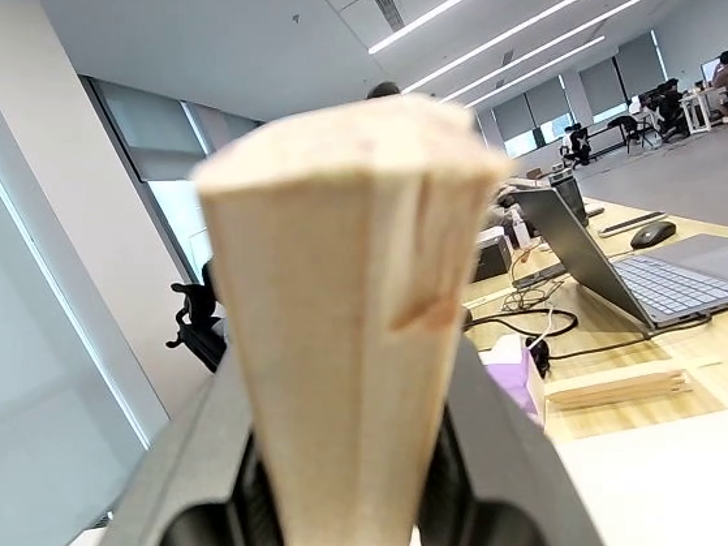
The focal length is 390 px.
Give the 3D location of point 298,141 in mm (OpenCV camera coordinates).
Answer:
(-7, -15, 46)

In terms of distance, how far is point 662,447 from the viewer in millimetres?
348

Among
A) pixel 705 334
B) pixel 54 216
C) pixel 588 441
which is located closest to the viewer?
pixel 588 441

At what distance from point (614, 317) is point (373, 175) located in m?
0.720

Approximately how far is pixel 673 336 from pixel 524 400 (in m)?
0.239

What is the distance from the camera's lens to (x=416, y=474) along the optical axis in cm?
6.2

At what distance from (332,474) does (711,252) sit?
2.884 ft

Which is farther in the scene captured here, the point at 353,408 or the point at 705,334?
the point at 705,334

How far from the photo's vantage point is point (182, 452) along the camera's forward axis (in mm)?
58

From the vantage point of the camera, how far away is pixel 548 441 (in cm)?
6.1

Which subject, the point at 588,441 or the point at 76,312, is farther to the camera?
the point at 76,312

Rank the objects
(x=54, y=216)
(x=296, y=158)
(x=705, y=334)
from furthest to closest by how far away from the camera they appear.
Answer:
(x=54, y=216)
(x=705, y=334)
(x=296, y=158)

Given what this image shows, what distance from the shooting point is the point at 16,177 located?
4.902 feet

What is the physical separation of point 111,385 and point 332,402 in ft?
6.406

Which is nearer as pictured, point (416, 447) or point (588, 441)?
point (416, 447)

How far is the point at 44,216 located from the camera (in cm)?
150.3

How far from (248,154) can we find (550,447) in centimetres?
6.0

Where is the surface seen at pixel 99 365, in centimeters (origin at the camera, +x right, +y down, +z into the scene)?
(-111.3, 39.0, 161.4)

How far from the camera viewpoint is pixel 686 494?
29.6 centimetres

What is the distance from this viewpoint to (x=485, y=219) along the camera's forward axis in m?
0.047

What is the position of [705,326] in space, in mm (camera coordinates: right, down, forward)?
(436, 69, 514)

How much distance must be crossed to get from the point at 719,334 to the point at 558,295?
34.1cm

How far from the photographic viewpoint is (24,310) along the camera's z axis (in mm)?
1509
